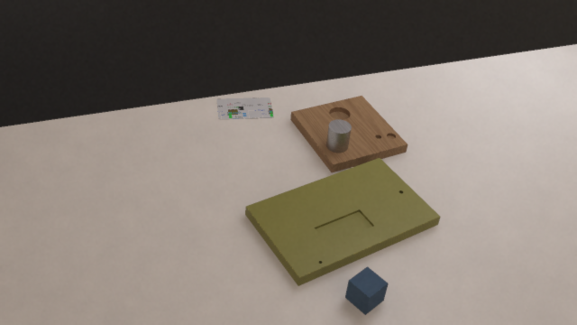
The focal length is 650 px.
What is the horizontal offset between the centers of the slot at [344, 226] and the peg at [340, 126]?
16.2 cm

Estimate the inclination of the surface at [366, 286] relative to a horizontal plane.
1 degree

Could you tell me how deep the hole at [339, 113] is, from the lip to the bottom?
0.8 cm

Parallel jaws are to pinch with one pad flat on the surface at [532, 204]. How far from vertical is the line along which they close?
0 degrees

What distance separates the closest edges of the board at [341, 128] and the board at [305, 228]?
1.1 cm

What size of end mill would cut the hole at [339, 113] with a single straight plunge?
3.3 cm

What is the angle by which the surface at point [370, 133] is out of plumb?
90 degrees

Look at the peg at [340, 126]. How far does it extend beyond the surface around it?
3.6 cm

